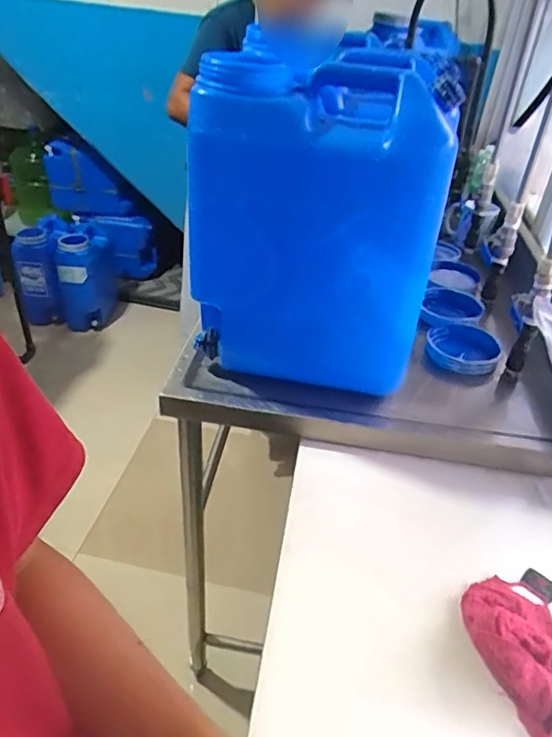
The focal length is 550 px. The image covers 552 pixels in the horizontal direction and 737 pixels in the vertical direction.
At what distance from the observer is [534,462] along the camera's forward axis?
0.77 metres

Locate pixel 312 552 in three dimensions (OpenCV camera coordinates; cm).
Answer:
(4.3, 22.1, 65.6)

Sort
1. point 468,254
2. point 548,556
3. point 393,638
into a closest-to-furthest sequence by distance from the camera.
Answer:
point 393,638 < point 548,556 < point 468,254

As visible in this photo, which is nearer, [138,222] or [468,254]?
[468,254]

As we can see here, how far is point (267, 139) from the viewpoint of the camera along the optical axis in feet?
2.23

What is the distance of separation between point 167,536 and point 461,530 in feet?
6.66

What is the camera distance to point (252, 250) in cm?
73.7

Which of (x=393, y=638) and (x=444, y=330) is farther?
(x=444, y=330)

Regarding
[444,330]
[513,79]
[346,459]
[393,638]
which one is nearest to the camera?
[393,638]

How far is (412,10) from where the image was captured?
1391 millimetres

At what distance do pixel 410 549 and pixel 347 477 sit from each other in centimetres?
12.9

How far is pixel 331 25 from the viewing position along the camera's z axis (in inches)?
44.89

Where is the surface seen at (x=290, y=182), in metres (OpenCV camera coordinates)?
(0.018, -0.236, 0.695)

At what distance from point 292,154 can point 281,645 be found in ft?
1.85

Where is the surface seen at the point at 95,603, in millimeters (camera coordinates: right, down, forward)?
(-131, 171, 398)

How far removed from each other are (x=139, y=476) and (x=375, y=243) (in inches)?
79.94

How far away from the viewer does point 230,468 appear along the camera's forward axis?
6.272 feet

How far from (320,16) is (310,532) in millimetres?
1157

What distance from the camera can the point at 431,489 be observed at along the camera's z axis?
2.497 ft

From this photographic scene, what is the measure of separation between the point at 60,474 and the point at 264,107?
0.50m

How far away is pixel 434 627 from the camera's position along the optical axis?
0.60 metres

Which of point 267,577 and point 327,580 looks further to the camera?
point 267,577

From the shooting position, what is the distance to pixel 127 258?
2.80 meters
